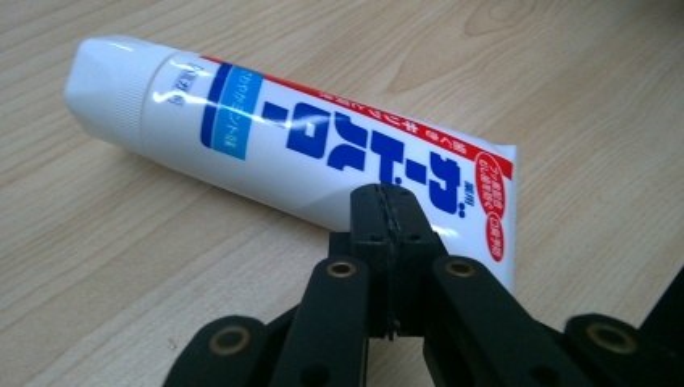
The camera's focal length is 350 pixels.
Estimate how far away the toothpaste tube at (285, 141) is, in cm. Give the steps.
True span ≈ 14.6 cm
Opposite edges: (70, 70), (513, 218)
Span in the image = √((513 - 70)² + (218 - 70)²) = 467 px
Depth = focal length · true span / span in the image = 350 · 14.6 / 467 = 10.9 cm
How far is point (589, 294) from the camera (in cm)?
12.5
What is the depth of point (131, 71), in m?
0.102
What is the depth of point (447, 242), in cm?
10.8
